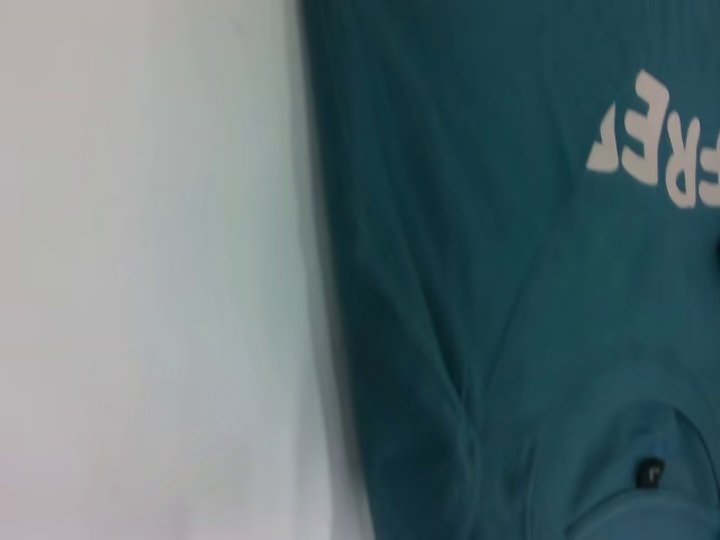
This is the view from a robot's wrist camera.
Between the shirt at [506, 282] and the spot at pixel [50, 34], the one that lies farther from the camera is the shirt at [506, 282].
Between the spot at pixel [86, 159] and the spot at pixel [257, 37], the one that lies farther from the camera is the spot at pixel [257, 37].
Between the spot at pixel [309, 114] and the spot at pixel [197, 362], the one that lies farther from the camera is the spot at pixel [309, 114].
From the look of it, the spot at pixel [266, 308] is 22 cm from the camera.
The distance between the lens and the spot at pixel [340, 516] is 23 cm.
